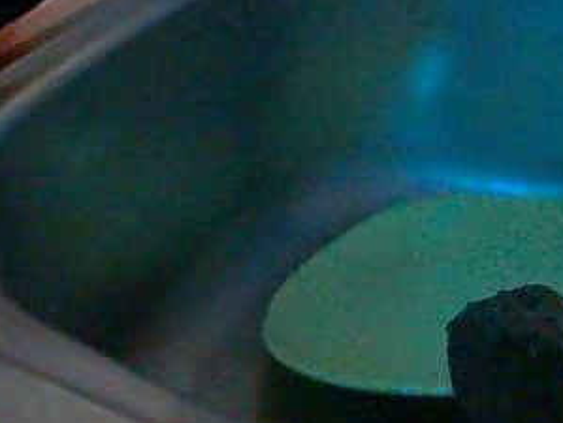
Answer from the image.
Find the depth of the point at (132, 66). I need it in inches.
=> 13.9 inches
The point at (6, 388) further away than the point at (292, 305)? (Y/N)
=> N
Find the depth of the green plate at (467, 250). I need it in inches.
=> 17.4 inches
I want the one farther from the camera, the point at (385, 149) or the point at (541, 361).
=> the point at (385, 149)
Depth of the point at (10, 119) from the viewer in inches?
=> 11.3 inches
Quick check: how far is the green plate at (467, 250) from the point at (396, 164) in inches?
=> 3.2 inches
